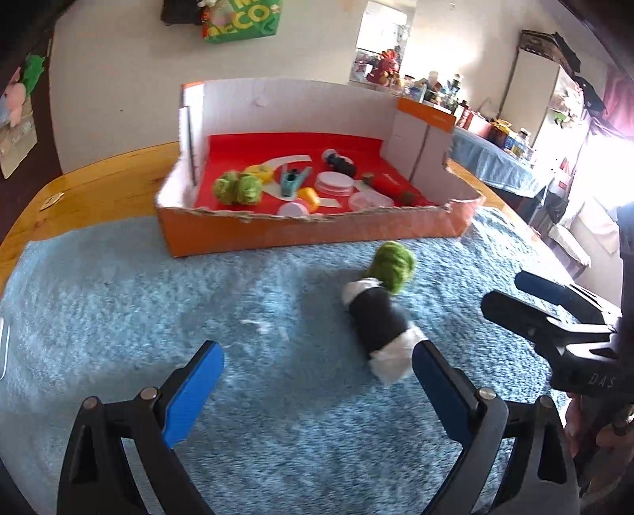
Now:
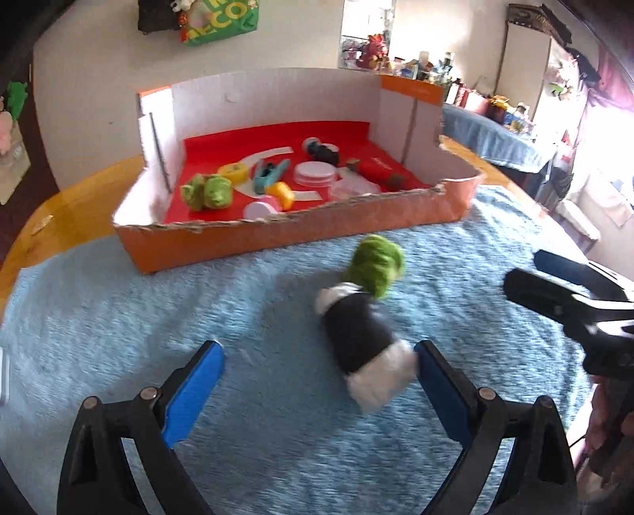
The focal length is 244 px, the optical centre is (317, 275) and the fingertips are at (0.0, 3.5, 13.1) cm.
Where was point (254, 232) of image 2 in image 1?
[287, 229]
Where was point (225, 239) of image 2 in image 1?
[261, 232]
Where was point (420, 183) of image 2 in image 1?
[427, 201]
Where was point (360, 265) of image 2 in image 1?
[380, 265]
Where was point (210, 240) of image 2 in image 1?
[247, 231]
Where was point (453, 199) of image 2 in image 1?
[455, 217]
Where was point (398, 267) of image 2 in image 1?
[409, 270]
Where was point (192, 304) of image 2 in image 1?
[228, 287]
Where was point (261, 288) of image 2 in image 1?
[294, 277]
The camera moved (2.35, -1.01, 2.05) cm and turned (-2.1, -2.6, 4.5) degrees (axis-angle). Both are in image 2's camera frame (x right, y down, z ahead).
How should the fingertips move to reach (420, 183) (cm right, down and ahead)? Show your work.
Match in image 1: (427, 201)
Lens distortion: large, but it has little effect on this depth
With the camera's turn undone = (427, 201) rotated by (2.1, 2.6, -4.5) degrees = (435, 180)
Disparity in x = 435 - 420 = 15 px
Pixels from centre = 435 - 317 = 118 px
Depth = (focal length * move right - pixels from centre * move ahead) / disparity = (244 * 2.35 - 118 * 2.05) / 15 = (573.4 - 241.9) / 15 = 331.5 / 15 = 22.1 cm
Right of the camera ~ 10.5 cm
Down from the camera ~ -9.4 cm
Offset = (right, down, depth) - fingertips = (10.5, -9.4, 22.1) - (0.0, 3.5, 13.1) = (10.5, -12.9, 9.0) cm
If I closed now, would that point be between the fingertips? no
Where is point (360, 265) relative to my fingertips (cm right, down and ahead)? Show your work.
Match in image 1: (380, 265)
Lens distortion: small
With the camera's turn undone = (380, 265) rotated by (2.1, 2.6, -4.5) degrees = (391, 250)
Disparity in x = 391 - 360 = 31 px
Pixels from centre = 391 - 317 = 74 px
Depth = (focal length * move right - pixels from centre * move ahead) / disparity = (244 * 2.35 - 74 * 2.05) / 31 = (573.4 - 151.7) / 31 = 421.7 / 31 = 13.6 cm
Right of the camera = (x - centre x) * depth / focal length = (360 - 317) * 13.6 / 244 = 2.4 cm
Down from the camera = (y - centre y) * depth / focal length = (265 - 275) * 13.6 / 244 = -0.6 cm
Offset = (right, down, depth) - fingertips = (2.4, -0.6, 13.6) - (0.0, 3.5, 13.1) = (2.4, -4.1, 0.5) cm
If I closed now, would that point be between the fingertips? no
